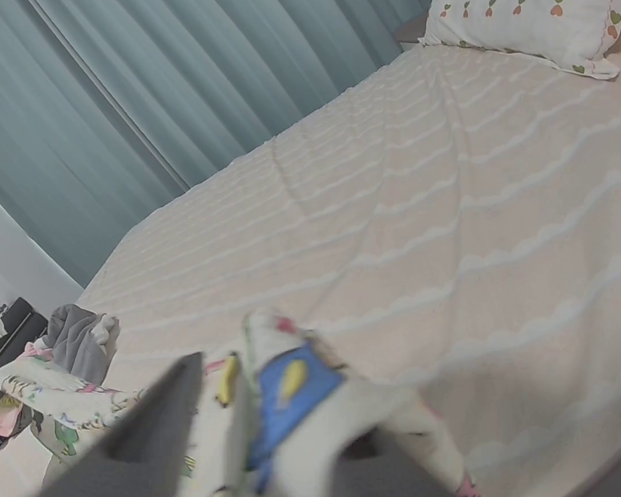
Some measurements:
Q: Guess how far pixel x=134, y=63 is from the lens.
(1) 110 centimeters (2) 199 centimeters
A: 1
Q: how much further is pixel x=396, y=162 than pixel x=380, y=241 from the cam
(1) 6 centimeters (2) 19 centimeters (3) 10 centimeters
A: 3
Q: What depth would a depth sensor at the camera report for pixel x=32, y=138?
(1) 128 centimeters (2) 30 centimeters (3) 49 centimeters (4) 79 centimeters
A: 1
Q: what depth is pixel x=145, y=25 at
(1) 142 centimeters (2) 203 centimeters (3) 69 centimeters (4) 99 centimeters
A: 4
Q: What distance is pixel x=396, y=256 from the camera at?
(1) 35 centimeters (2) 4 centimeters (3) 9 centimeters (4) 18 centimeters
A: 1
Q: How far back from the lens is pixel x=6, y=144?
(1) 128 centimeters (2) 182 centimeters (3) 90 centimeters
A: 1
